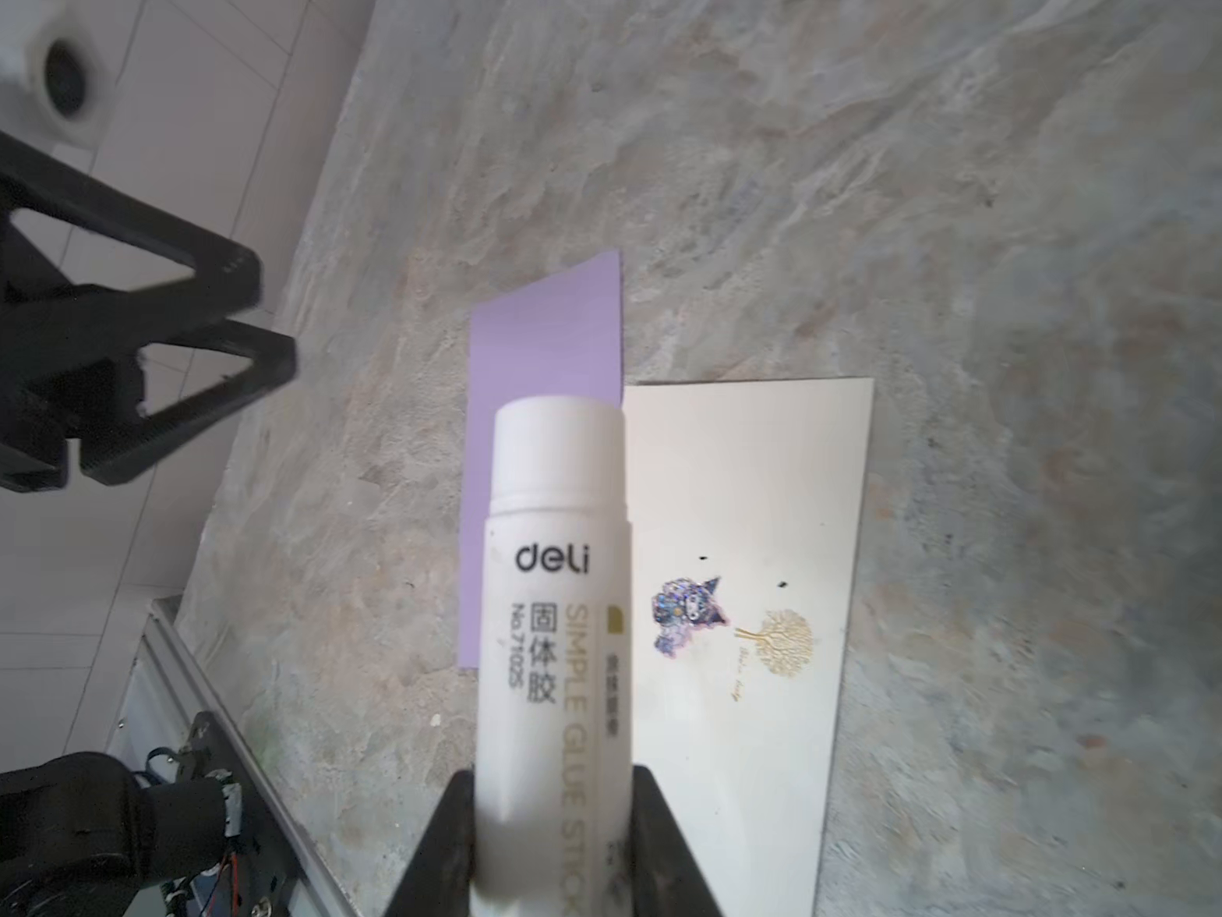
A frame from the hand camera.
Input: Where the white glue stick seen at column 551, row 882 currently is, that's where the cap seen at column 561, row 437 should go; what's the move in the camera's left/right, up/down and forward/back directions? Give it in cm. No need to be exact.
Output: Left by 0 cm, down by 6 cm, back by 1 cm.
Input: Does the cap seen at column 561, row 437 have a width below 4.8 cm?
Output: Yes.
